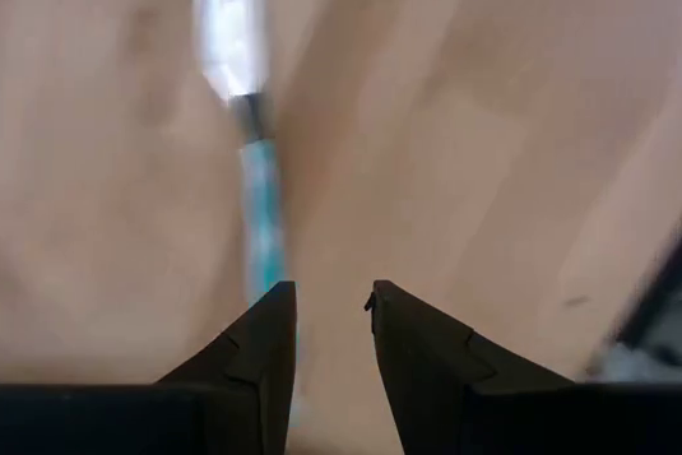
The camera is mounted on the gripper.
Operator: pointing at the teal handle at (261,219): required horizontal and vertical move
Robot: 2.2 centimetres to the left and 0.5 centimetres up to line up with the teal handle at (261,219).
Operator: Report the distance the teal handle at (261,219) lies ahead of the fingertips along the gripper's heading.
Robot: About 5.3 centimetres.
